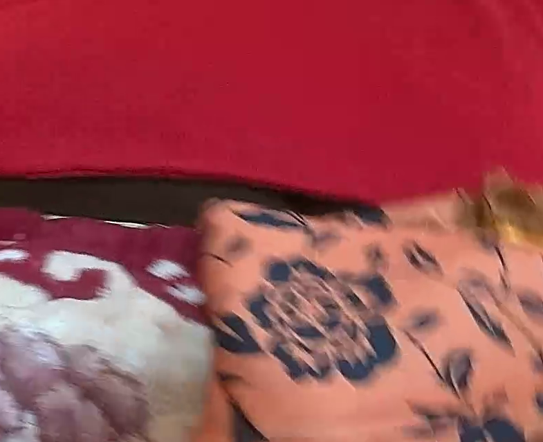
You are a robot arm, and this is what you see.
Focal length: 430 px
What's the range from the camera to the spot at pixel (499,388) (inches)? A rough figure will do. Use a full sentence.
The distance between the lens and the spot at pixel (499,388) is 6 in.
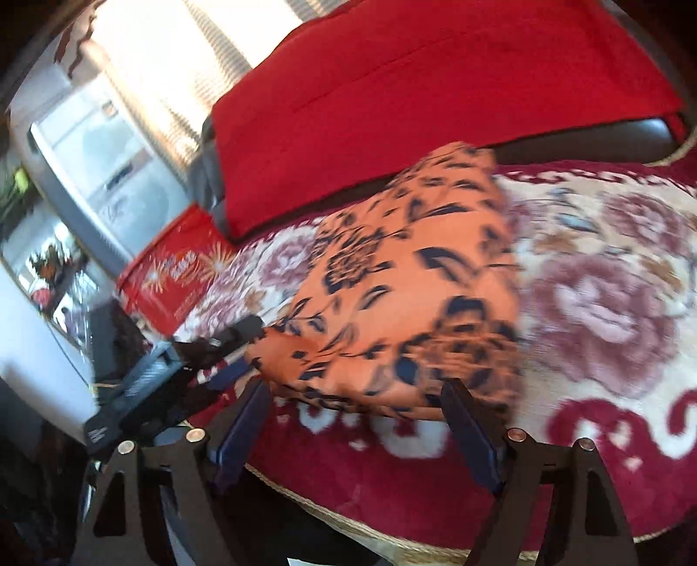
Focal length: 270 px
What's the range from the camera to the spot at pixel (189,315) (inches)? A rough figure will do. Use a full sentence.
The distance between the lens and the spot at pixel (189,315) is 22 in.
